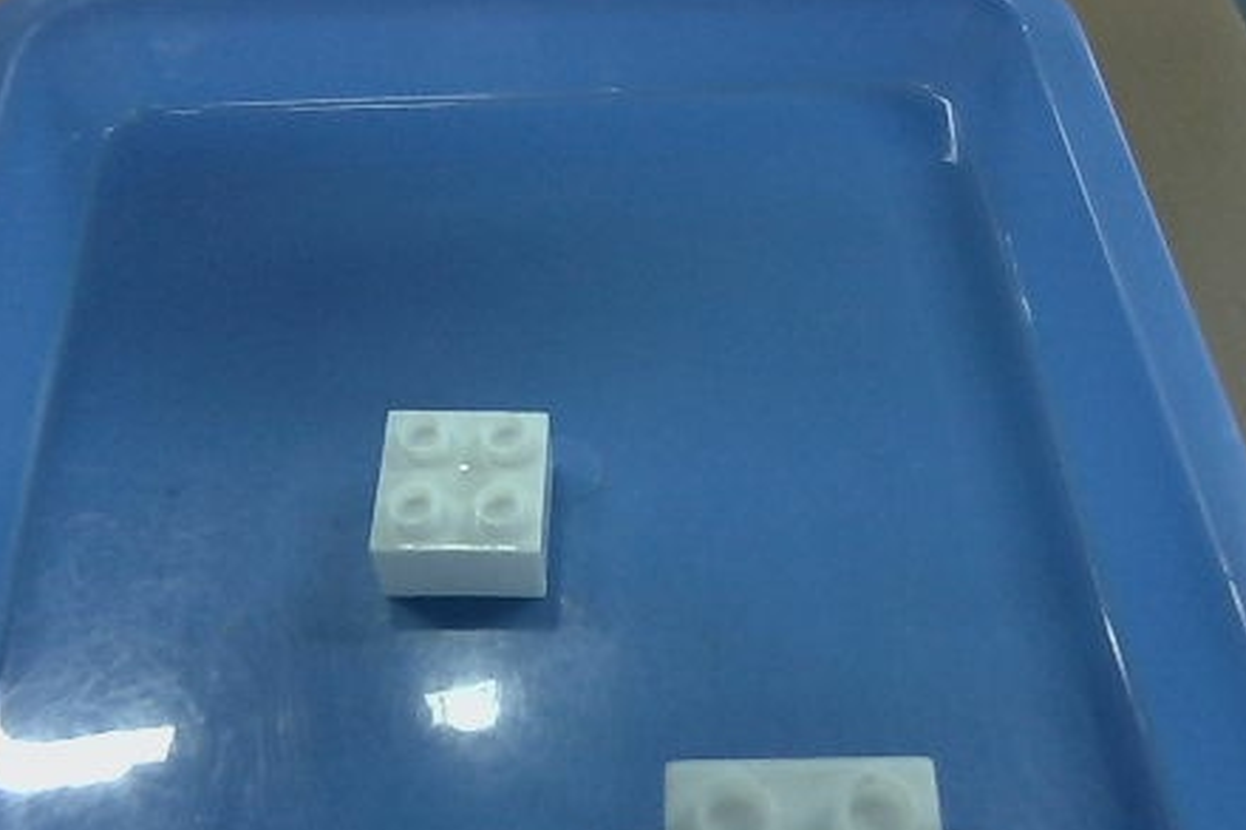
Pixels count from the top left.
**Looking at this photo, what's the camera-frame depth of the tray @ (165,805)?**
approximately 22.8 centimetres

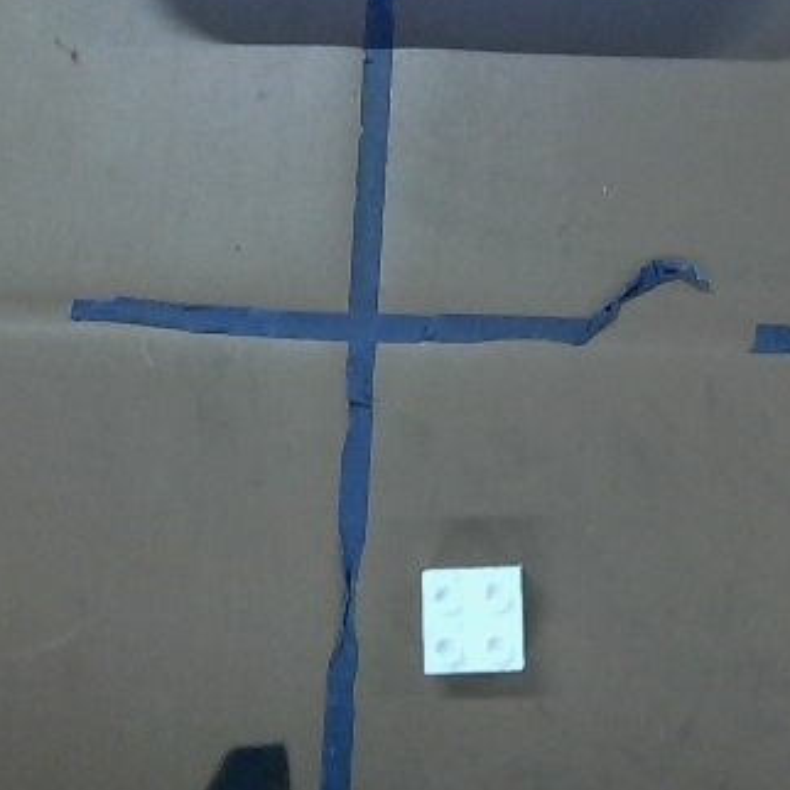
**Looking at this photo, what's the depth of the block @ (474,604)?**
approximately 35.9 centimetres

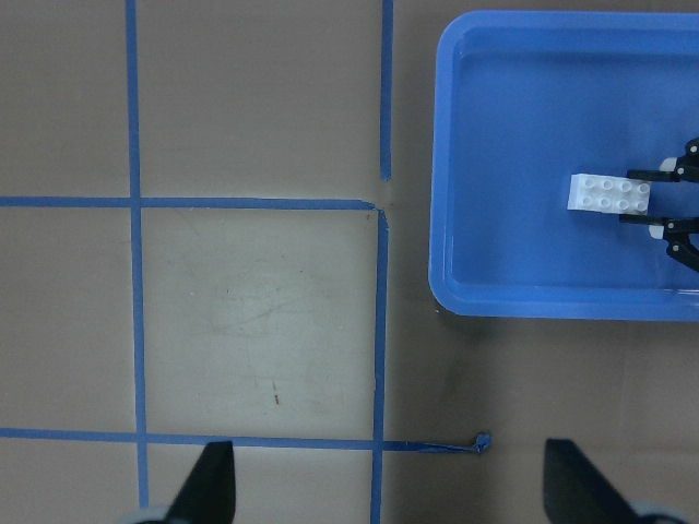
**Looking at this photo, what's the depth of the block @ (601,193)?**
approximately 45.3 centimetres

